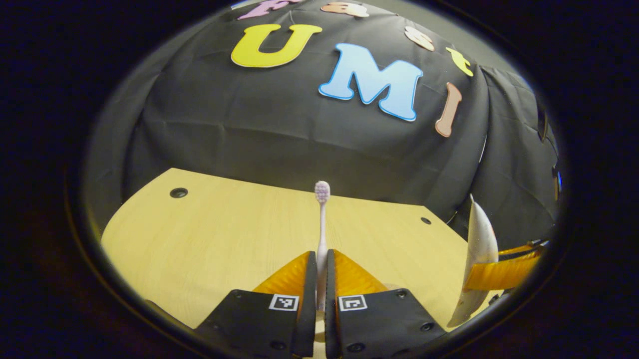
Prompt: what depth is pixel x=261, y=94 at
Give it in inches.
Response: The camera sees pixel x=261, y=94 at a depth of 16.0in.

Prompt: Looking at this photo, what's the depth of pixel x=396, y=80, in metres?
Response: Pixel x=396, y=80 has a depth from the camera of 0.421m.

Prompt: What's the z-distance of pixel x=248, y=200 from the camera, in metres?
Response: Pixel x=248, y=200 is at a depth of 0.413m.

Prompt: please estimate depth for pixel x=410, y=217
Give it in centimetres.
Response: Pixel x=410, y=217 is at a depth of 55.7cm.

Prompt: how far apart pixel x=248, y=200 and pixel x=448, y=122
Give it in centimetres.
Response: The segment joining pixel x=248, y=200 and pixel x=448, y=122 has a length of 87.6cm.

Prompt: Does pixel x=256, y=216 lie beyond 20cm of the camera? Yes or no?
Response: yes

